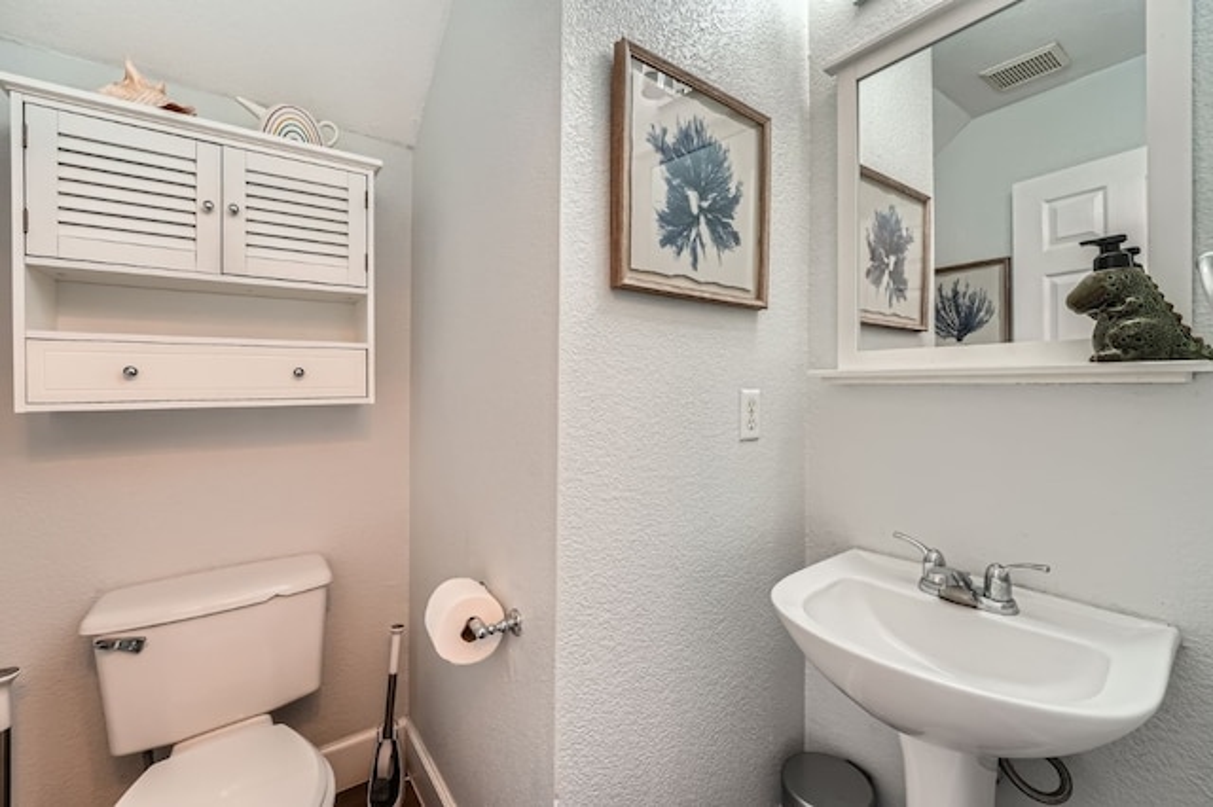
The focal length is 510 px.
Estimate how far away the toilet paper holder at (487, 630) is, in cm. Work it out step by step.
Opposite edges: (462, 630), (522, 622)
True span ≈ 12.8 cm
Span in pixels = √((522 - 462)² + (630 - 622)²) = 61 px
Distance = focal length · true span / span in pixels = 510 · 12.8 / 61 = 107.0 cm
